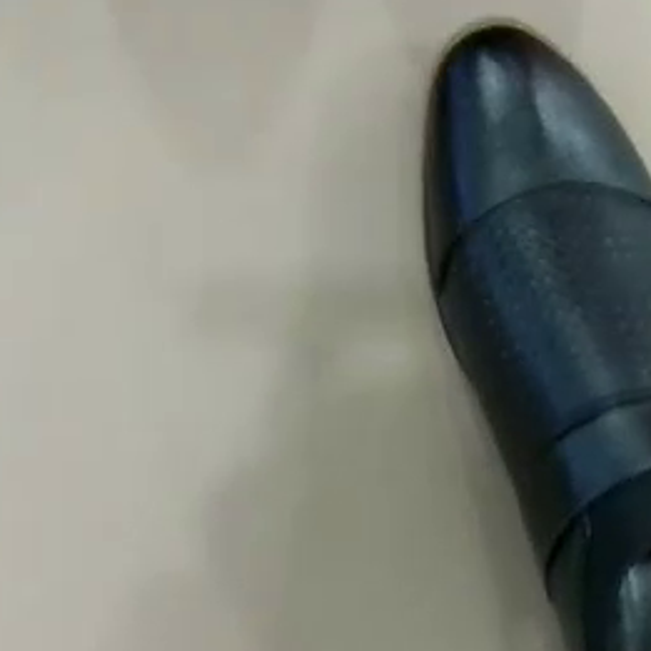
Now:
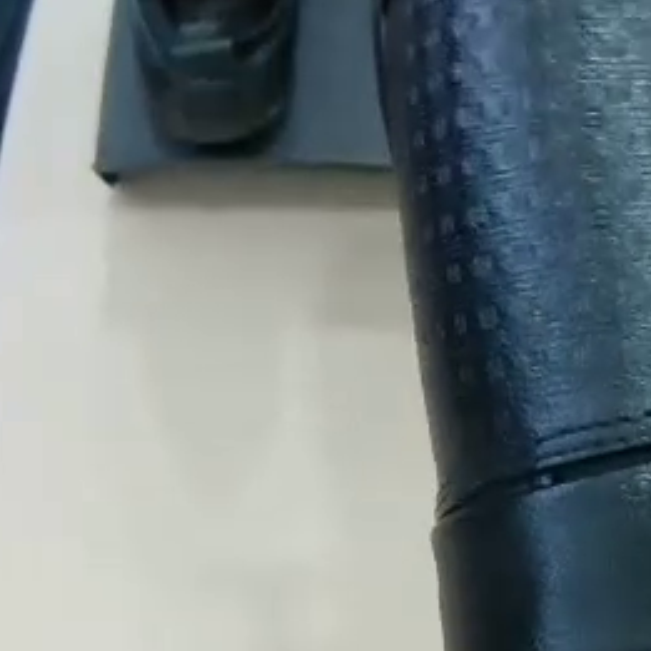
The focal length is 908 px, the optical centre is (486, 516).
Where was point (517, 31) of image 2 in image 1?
moved
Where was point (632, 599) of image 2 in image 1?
moved
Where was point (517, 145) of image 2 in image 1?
moved
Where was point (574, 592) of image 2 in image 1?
moved
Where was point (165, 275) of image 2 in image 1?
out of view
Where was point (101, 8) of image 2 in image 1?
out of view
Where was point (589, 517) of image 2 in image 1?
moved
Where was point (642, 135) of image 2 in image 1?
moved
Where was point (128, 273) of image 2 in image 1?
out of view
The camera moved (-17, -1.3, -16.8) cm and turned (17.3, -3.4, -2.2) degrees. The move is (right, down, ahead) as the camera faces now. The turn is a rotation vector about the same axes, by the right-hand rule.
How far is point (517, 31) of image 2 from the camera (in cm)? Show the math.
Same point in image 1: it moved, so can't triangulate
Depth ≈ 9.5 cm
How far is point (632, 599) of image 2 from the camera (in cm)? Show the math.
Same point in image 1: it moved, so can't triangulate
Depth ≈ 9.3 cm
